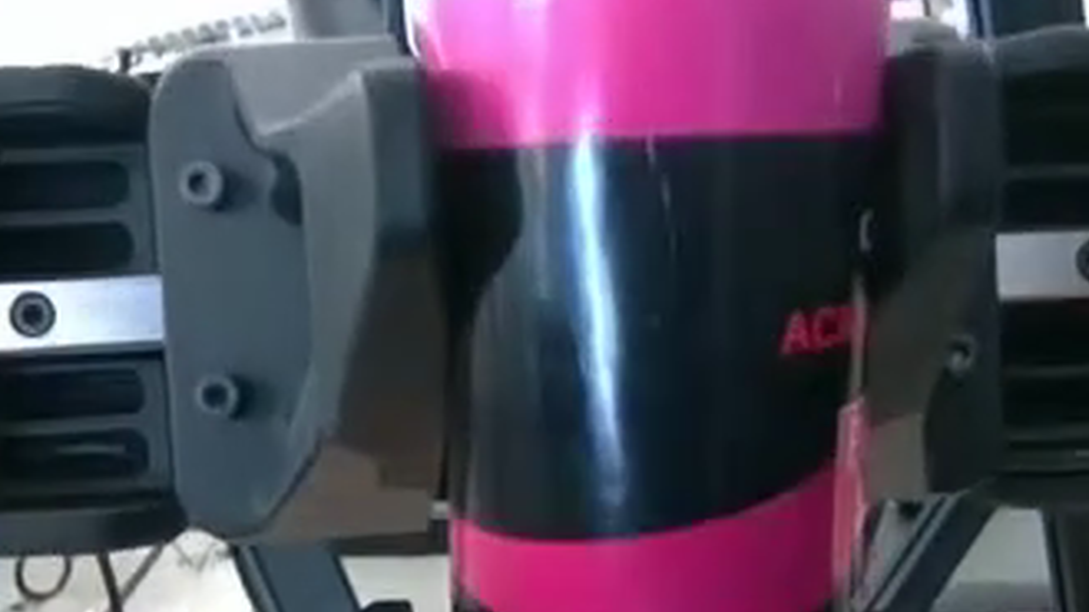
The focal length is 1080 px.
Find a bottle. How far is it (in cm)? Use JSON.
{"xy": [647, 21], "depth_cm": 6.0}
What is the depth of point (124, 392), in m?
0.145
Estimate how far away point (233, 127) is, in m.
0.123
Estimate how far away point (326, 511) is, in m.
0.110
